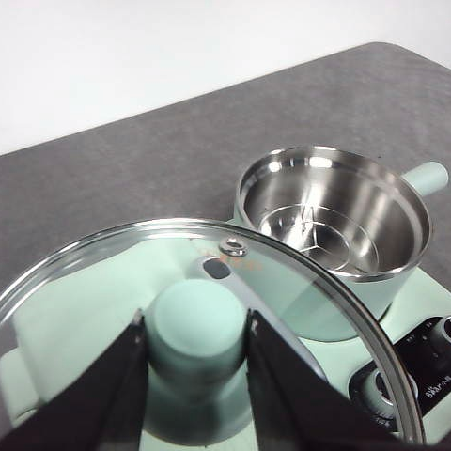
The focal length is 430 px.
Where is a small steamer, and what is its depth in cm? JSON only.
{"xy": [331, 221], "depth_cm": 40.7}
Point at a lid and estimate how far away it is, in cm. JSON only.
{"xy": [172, 329], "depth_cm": 11.1}
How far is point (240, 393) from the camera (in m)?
0.119
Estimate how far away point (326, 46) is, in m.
0.853
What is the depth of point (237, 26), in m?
0.701
